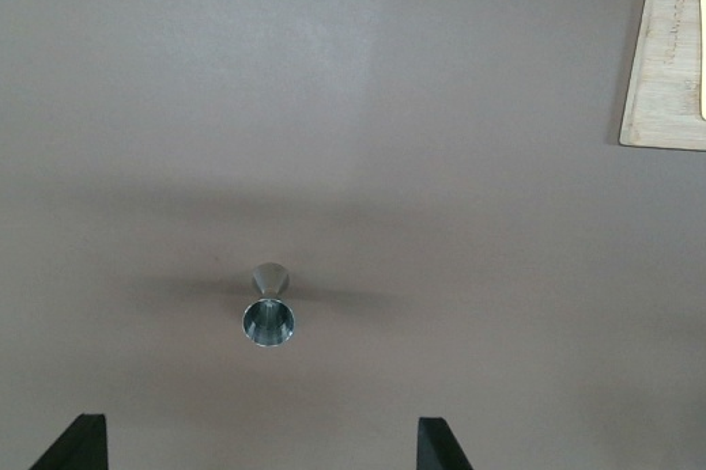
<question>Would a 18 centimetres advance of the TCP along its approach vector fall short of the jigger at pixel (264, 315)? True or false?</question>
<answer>True</answer>
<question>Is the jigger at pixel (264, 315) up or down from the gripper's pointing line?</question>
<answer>Down</answer>
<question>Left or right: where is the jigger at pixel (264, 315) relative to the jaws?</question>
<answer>Left</answer>
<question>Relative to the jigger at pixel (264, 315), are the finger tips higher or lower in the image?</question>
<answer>Lower</answer>
